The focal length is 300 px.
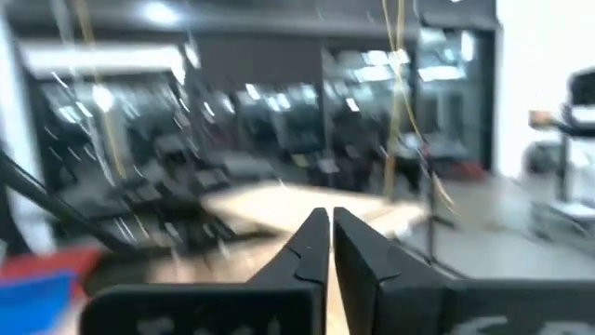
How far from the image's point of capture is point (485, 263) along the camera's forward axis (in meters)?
2.090

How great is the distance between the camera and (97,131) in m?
2.430

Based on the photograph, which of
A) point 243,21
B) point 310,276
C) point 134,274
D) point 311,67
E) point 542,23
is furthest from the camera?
point 542,23

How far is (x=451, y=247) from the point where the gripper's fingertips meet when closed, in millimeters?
2552

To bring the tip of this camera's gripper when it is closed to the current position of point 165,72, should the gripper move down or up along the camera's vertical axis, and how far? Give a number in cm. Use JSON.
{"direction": "up", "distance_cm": 84.9}

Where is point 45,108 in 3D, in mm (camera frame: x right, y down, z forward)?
(-1995, -468, 2309)

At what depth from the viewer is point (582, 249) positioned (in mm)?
2213

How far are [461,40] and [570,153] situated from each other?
1.758m

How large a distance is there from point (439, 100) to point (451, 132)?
1.442 feet

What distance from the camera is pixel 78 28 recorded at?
7.707ft

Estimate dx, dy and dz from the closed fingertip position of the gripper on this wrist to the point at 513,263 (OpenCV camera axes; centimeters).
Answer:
(144.2, 63.6, 196.6)

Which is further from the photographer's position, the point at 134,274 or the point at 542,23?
the point at 542,23

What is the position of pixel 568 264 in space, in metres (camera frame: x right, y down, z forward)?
(1.796, 0.648, 2.035)

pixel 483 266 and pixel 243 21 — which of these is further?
pixel 243 21

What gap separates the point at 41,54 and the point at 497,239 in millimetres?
3846

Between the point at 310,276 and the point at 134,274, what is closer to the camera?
the point at 310,276

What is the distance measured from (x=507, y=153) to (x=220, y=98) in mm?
3628

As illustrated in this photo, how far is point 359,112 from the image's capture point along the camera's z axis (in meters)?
3.188

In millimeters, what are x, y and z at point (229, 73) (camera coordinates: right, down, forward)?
(-678, -874, 2748)

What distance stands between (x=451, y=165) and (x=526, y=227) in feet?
4.345

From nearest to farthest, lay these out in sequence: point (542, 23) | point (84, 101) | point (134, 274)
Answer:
point (134, 274), point (84, 101), point (542, 23)

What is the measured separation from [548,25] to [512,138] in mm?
1319

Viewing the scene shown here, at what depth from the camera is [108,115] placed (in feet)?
8.049

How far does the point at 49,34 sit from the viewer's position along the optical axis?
2292 mm

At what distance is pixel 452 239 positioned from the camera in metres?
2.453

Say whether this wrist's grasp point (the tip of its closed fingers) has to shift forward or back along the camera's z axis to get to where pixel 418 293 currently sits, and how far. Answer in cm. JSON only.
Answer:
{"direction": "back", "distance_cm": 6.3}

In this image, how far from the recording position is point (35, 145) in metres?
2.293
